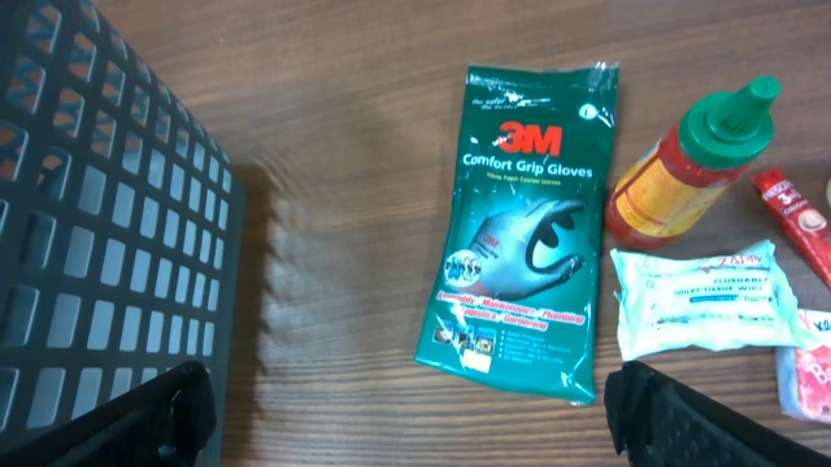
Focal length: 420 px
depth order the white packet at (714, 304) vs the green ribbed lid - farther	white packet
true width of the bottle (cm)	4.8
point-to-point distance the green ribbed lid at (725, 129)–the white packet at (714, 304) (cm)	14.4
